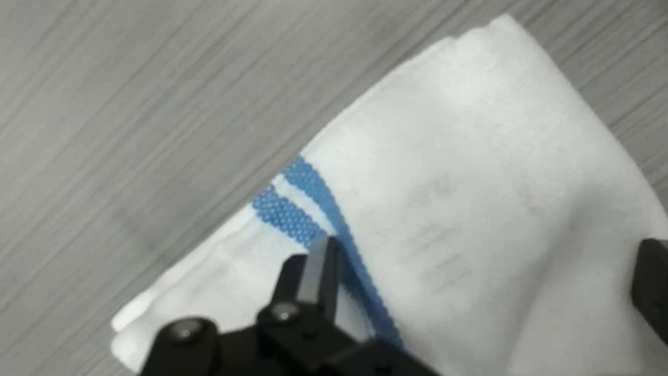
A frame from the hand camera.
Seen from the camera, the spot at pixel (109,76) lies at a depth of 18 centimeters.
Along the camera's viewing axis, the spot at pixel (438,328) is 16 centimeters out.
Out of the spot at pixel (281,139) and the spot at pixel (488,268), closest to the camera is the spot at pixel (488,268).
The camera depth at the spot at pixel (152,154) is 19 centimeters.
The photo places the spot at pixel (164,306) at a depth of 18 centimeters.
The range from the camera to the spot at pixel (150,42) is 18 centimeters.
